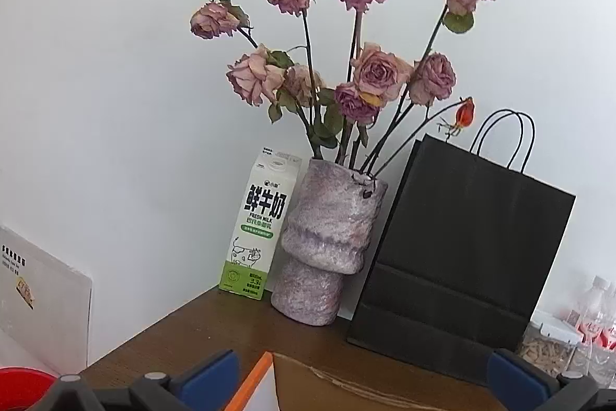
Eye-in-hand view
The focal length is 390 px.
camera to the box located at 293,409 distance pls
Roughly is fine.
Maybe 33 centimeters.
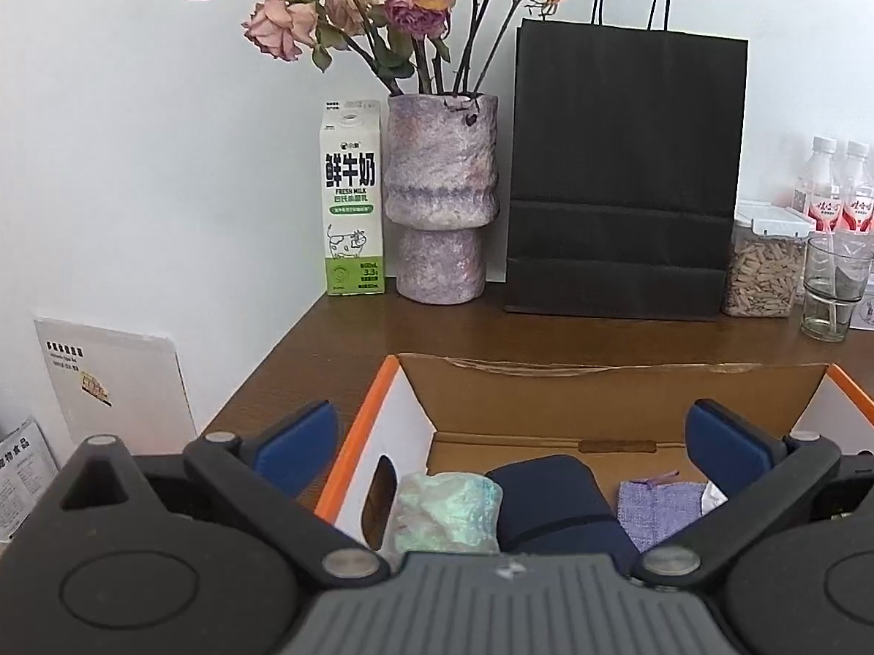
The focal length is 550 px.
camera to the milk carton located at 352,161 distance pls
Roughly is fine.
Maybe 60 centimeters.
